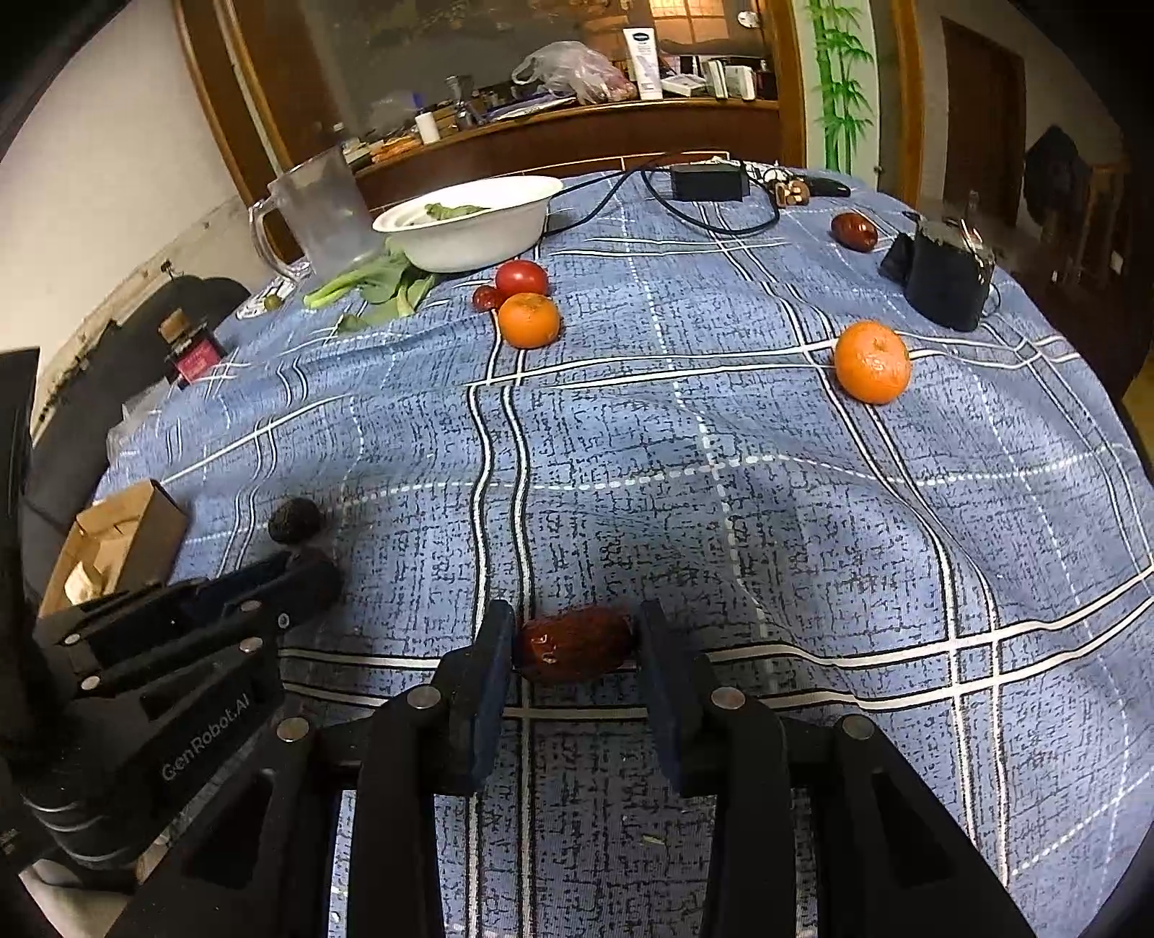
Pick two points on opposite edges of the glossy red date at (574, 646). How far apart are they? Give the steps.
Physical span: about 1.9 cm
Endpoints: (571, 608), (578, 682)
Span in the image = sqrt((578 - 571)^2 + (682 - 608)^2) = 74 px
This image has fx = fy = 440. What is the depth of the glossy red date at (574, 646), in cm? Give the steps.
Depth = focal length * physical span / span in the image = 440 * 1.9 / 74 = 11.3 cm
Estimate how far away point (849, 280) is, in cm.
22.1
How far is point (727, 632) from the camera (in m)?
0.112
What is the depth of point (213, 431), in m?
0.260
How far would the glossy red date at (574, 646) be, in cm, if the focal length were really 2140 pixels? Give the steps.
Depth = focal length * physical span / span in the image = 2140 * 1.9 / 74 = 54.9 cm
